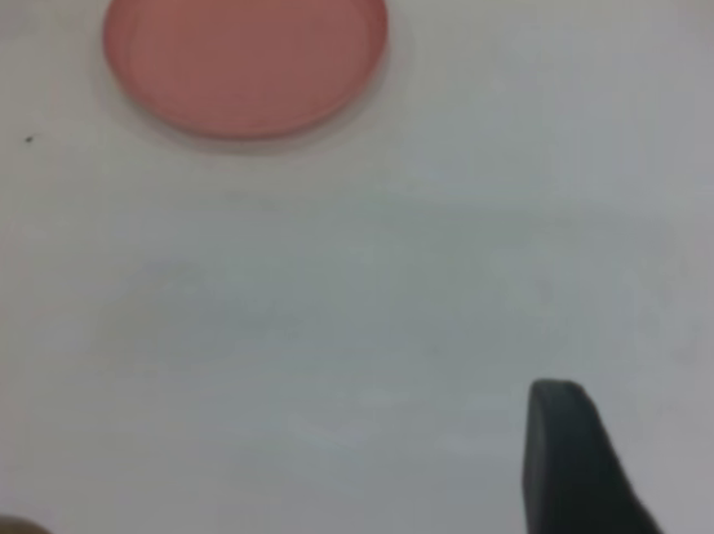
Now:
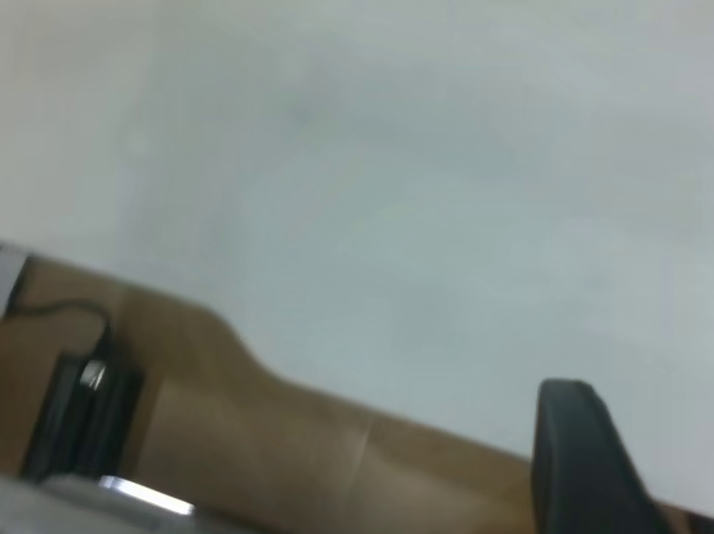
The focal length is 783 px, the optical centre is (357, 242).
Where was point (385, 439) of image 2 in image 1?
out of view
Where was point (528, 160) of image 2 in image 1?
[323, 312]
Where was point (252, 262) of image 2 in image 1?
[63, 460]
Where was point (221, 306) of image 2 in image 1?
[33, 513]
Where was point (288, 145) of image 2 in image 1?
[91, 337]
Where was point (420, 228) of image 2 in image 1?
[232, 393]
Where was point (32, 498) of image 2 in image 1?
out of view
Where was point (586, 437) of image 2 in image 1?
on the gripper
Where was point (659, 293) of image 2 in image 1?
[458, 410]
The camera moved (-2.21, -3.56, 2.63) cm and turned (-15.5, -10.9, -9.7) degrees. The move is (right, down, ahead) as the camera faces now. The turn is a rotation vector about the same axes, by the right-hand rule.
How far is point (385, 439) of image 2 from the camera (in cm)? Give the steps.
Same point in image 1: out of view, so can't triangulate
Depth ≈ 133.8 cm
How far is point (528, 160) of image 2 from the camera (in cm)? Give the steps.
Same point in image 1: (323, 312)
Lens distortion: small
With the camera's turn undone = (323, 312) rotated by (15.5, 10.9, 9.7) degrees = (480, 104)
Shift in y = 104 - 160 = -56 px
Pixels from centre = 104 - 242 = -138 px
Depth = (focal length · move down - pixels from centre · move ahead) / shift = (783 · (-3.56) - (-138) · 2.63) / (-56) = (-2787.48 - (-362.94)) / (-56) = -2424.54 / (-56) = 43.3 cm
